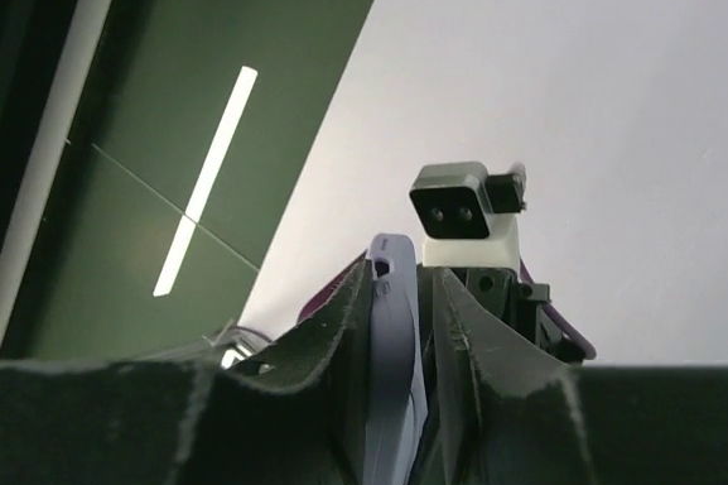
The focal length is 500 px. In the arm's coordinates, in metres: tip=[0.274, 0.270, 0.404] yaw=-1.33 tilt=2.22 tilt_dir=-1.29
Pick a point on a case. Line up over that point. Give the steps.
Case: at (393, 346)
Spot straight below the gripper: (405, 278)
Offset right in the image ≈ -0.020 m
Offset up in the image ≈ -0.002 m
Image right, in the arm's axes = (cos(yaw), sin(yaw)) = (cos(-1.33), sin(-1.33)) = (0.238, -0.971)
Image up, in the arm's axes = (-sin(yaw), cos(yaw)) = (0.971, 0.238)
Move = offset right × image right + offset up × image up = -0.020 × (0.238, -0.971) + (-0.002) × (0.971, 0.238) = (-0.007, 0.019) m
New position = tip + move = (0.274, 0.270) + (-0.007, 0.019) = (0.267, 0.289) m
Distance to move = √((-0.007)² + 0.019²) = 0.02025 m
Lined up before the move (within 0.02 m)? 0.02025 ≥ 0.02, so no
